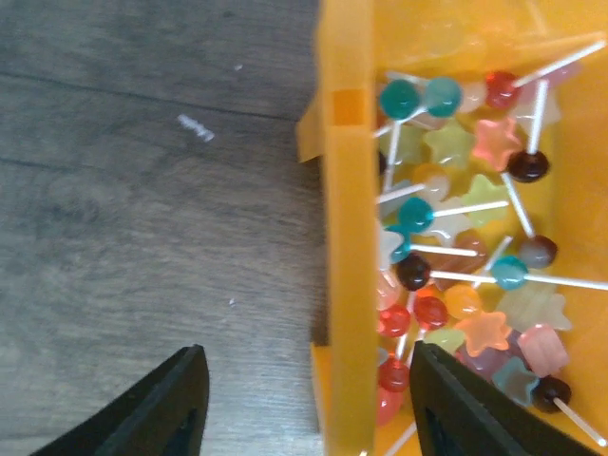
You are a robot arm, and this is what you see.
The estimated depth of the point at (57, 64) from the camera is 14.1 centimeters.
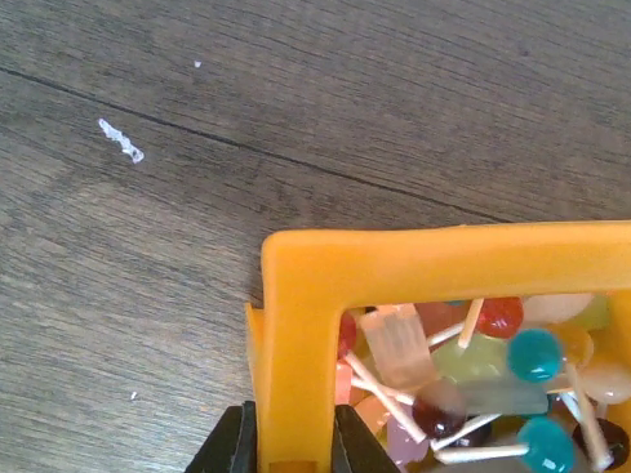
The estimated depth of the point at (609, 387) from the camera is 13.6 centimeters.
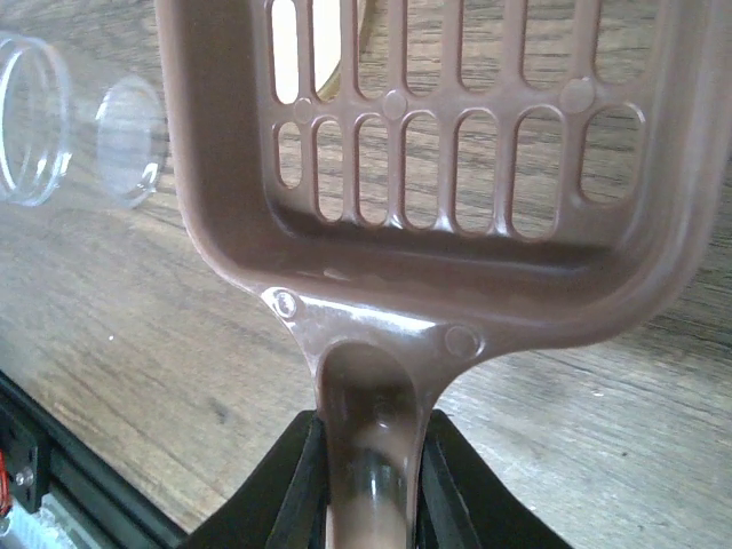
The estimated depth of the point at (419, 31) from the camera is 16.6 centimeters.
